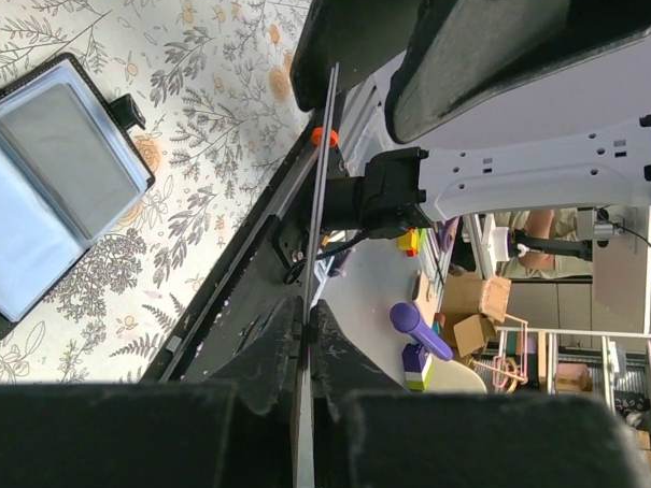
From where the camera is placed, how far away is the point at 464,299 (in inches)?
128.12

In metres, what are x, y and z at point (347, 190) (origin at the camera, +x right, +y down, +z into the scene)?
(0.024, -0.060, 0.526)

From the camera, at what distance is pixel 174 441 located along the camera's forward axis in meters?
0.031

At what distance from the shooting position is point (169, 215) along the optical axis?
37.1cm

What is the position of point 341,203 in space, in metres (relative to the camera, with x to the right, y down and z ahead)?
(0.018, -0.045, 0.525)

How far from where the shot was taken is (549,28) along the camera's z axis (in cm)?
11.7

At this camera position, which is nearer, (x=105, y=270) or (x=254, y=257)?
(x=105, y=270)

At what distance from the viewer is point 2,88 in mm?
259

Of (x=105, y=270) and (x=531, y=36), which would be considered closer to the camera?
(x=531, y=36)

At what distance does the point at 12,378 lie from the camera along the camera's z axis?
258mm

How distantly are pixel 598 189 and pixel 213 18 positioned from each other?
1.228 ft

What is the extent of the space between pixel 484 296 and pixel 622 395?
163.0 centimetres

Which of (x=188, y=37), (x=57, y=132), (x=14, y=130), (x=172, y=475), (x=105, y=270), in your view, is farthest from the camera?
(x=188, y=37)

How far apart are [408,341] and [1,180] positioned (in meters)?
0.734

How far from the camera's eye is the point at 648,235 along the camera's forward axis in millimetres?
929

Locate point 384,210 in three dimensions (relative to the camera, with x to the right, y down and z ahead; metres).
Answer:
(0.062, -0.035, 0.491)

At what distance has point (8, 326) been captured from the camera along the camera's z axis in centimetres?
25.3

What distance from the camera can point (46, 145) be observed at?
0.889 ft

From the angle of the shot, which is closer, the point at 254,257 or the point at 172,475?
the point at 172,475

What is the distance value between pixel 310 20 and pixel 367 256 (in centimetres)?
61.2

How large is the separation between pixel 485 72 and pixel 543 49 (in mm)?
19

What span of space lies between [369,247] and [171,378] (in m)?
0.423

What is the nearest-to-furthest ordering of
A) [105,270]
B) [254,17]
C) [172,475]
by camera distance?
[172,475], [105,270], [254,17]
